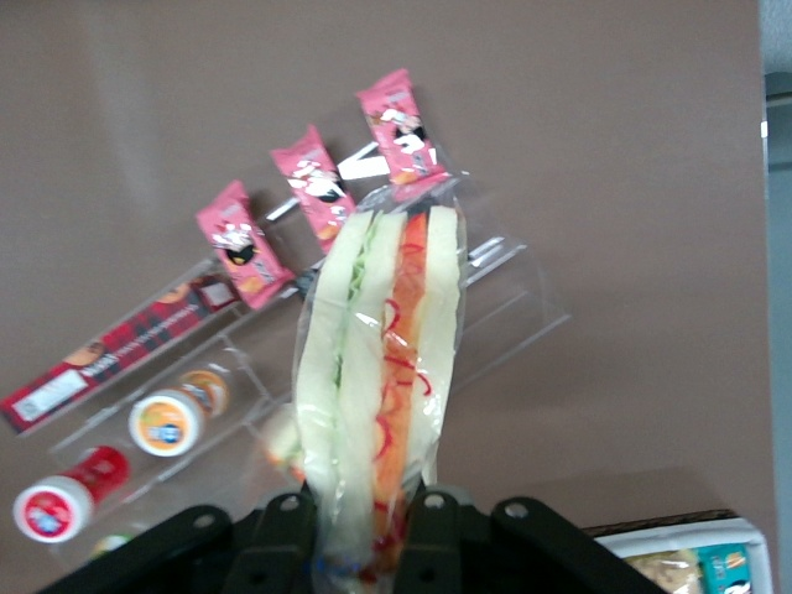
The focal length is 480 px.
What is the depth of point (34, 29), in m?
0.534
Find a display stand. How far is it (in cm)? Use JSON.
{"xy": [501, 301], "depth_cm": 55.5}
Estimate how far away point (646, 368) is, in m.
0.559
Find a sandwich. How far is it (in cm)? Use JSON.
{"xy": [378, 371], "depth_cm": 14.7}
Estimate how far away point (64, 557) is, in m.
0.577
